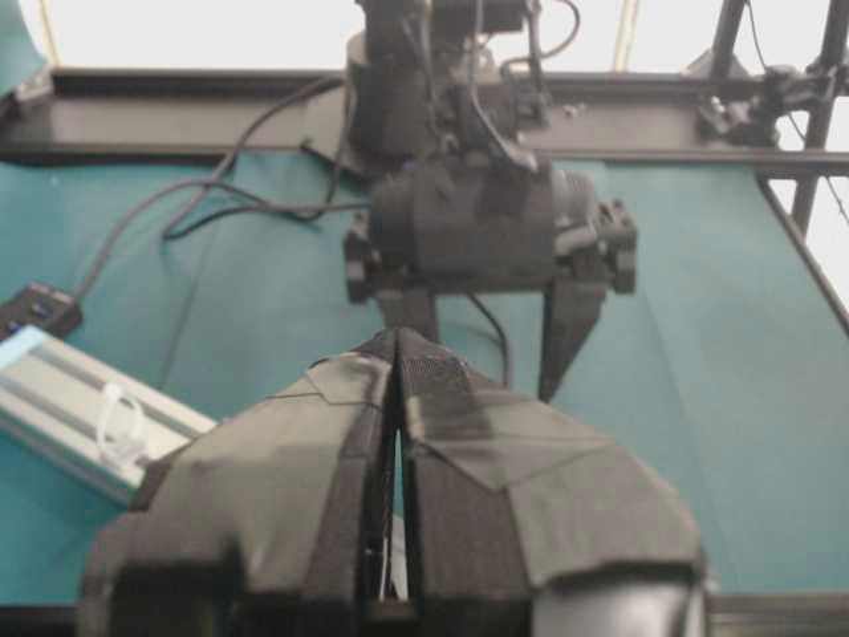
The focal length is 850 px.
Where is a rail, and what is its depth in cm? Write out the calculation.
Position in the image: (53, 400)
Endpoints: (63, 468), (114, 369)
Size in the image = sqrt((114 - 63)^2 + (468 - 369)^2) = 111 px
Real size: about 6.7 cm
Depth = focal length * real size / size in the image = 850 * 6.7 / 111 = 51.3 cm
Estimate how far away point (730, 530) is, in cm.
46.7
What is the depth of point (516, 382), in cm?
55.8
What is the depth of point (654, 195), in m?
0.74
